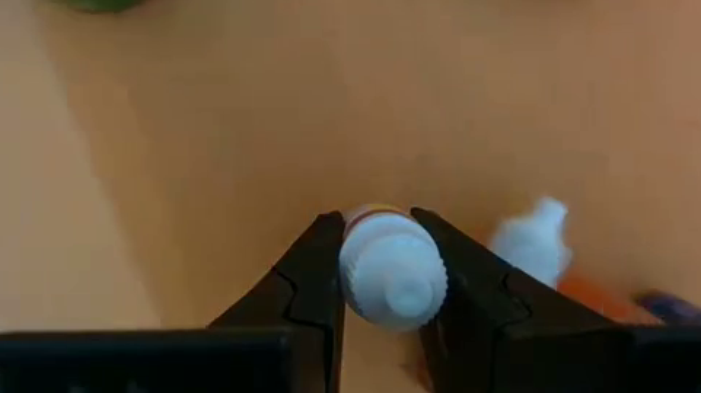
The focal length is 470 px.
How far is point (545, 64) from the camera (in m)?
0.114
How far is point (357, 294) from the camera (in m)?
0.070
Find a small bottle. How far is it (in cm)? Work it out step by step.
Position in the image: (392, 272)
Endpoints: (393, 208), (393, 329)
Size in pixels = 329 − 208 = 121 px
Actual size ≈ 1.9 cm
Distance = focal length × actual size ÷ size in pixels = 470 × 1.9 ÷ 121 = 7.4 cm
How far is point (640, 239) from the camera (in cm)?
11.7
